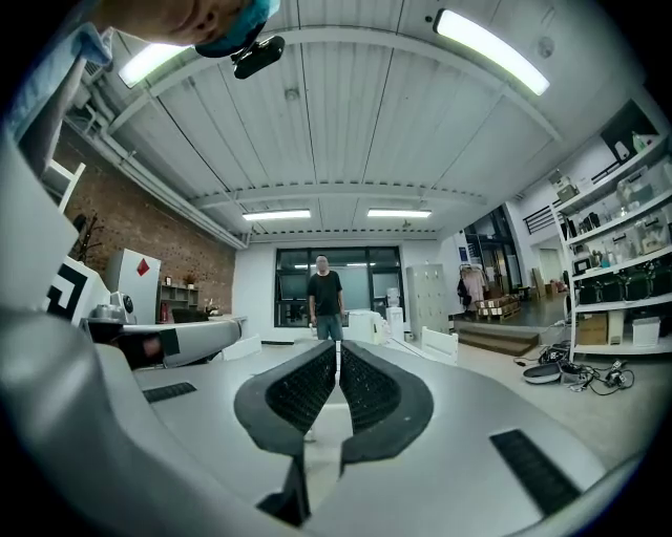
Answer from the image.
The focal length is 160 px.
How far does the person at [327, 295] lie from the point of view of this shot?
2.288 m

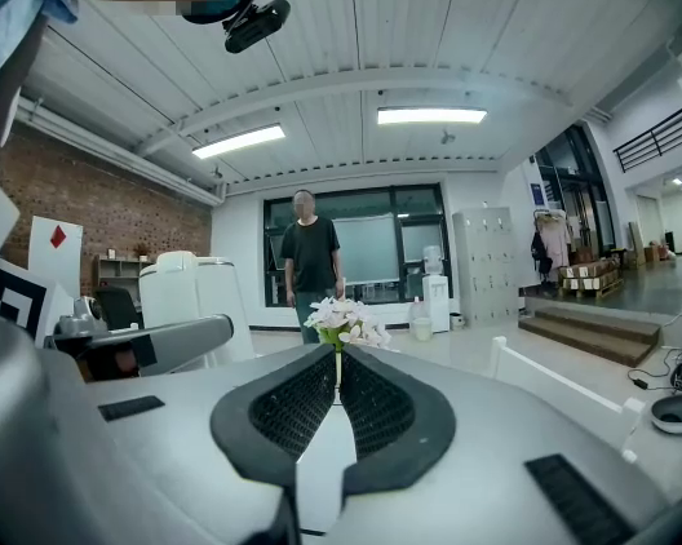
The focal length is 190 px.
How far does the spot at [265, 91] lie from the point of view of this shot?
1.362 m

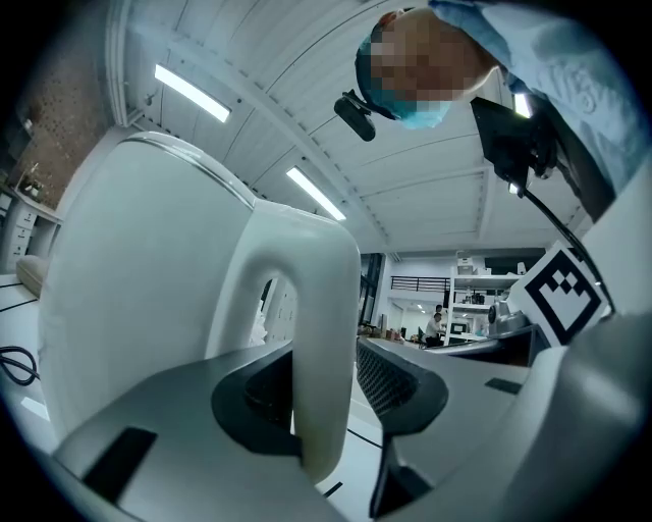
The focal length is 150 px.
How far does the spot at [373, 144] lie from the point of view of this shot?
1.525 m

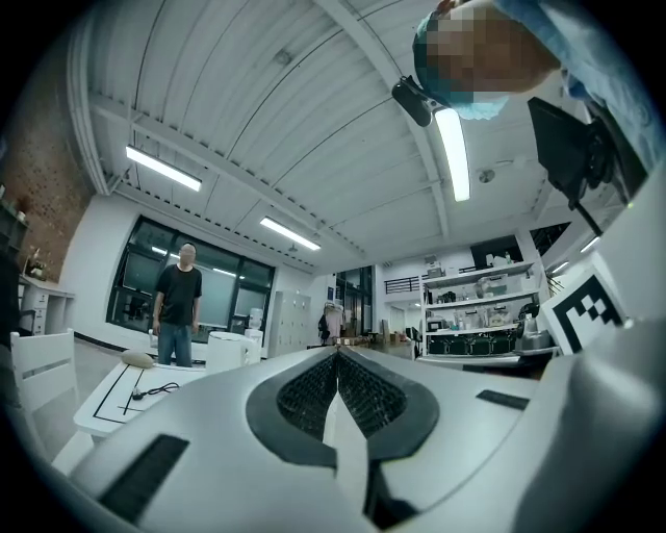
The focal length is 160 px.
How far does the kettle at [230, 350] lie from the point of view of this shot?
0.426 m

